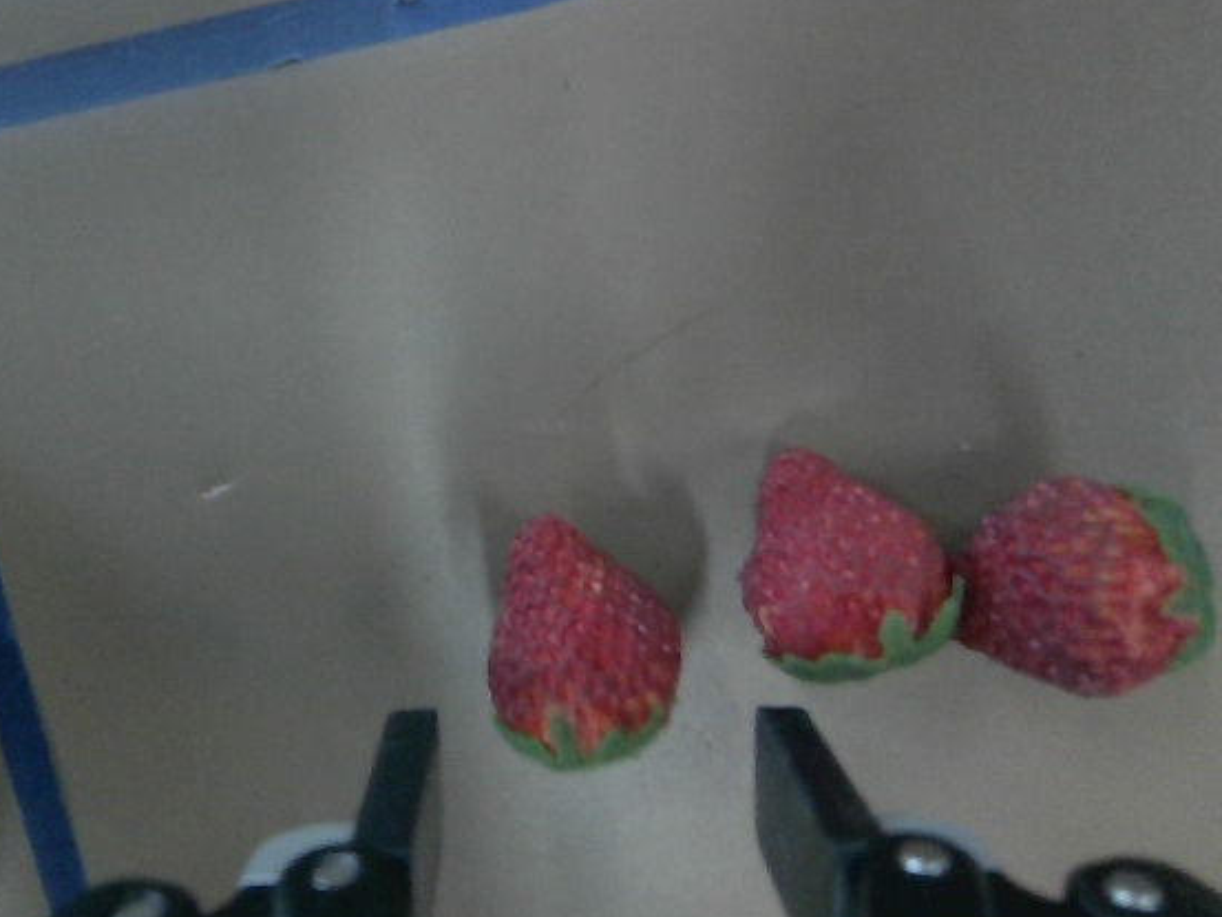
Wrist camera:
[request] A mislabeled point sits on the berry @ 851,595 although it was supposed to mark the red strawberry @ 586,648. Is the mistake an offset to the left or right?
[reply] right
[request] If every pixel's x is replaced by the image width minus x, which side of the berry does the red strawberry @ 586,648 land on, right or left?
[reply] right
